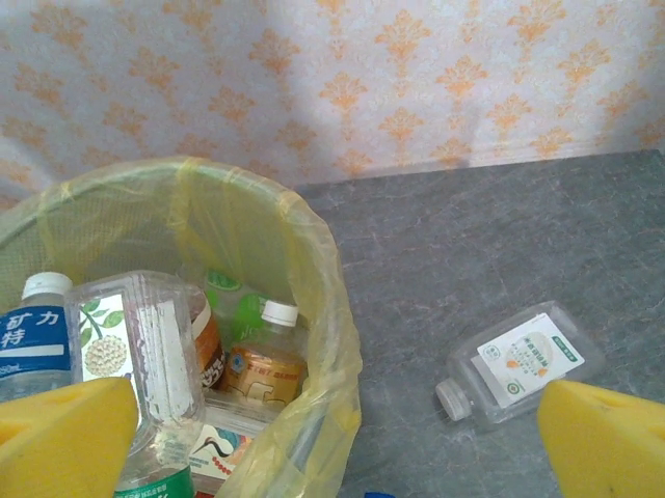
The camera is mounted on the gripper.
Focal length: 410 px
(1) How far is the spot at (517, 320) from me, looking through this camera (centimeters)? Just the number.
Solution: 43.3
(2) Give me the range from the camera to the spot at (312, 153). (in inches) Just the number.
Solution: 23.0
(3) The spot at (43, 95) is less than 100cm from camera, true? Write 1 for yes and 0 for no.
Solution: 1
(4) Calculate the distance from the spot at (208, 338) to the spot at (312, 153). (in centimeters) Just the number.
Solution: 35.0
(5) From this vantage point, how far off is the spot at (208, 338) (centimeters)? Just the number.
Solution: 30.6
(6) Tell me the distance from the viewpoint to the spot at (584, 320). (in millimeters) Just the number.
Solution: 475
